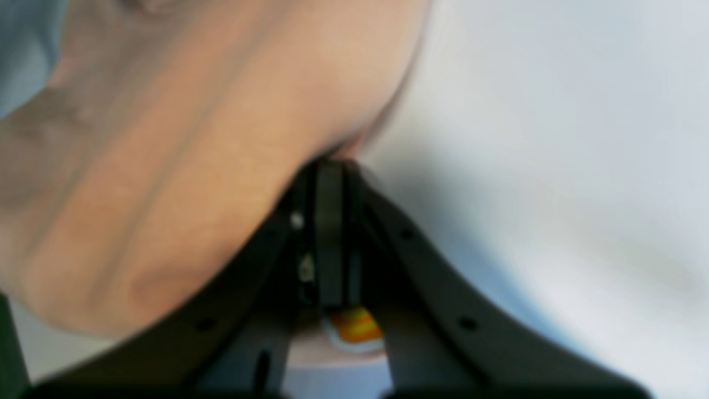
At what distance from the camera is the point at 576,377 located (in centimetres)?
5.1

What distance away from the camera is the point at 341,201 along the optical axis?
9.5 centimetres

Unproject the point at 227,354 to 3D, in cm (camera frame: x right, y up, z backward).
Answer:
(-2.1, -2.5, -5.4)

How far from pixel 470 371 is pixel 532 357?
0.035 feet

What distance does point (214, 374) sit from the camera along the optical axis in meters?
0.050

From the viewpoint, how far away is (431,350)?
0.205ft

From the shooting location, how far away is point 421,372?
69 mm

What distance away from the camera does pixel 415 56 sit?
0.432 feet

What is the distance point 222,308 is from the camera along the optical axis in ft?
0.202

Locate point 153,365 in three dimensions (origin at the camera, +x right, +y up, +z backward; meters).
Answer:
(-0.030, -0.024, -0.048)

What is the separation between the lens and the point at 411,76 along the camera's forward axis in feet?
0.433

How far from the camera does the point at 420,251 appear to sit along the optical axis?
0.256ft

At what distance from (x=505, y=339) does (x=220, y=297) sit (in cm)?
5.2

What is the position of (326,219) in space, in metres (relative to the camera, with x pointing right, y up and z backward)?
(-0.008, -0.005, -0.092)
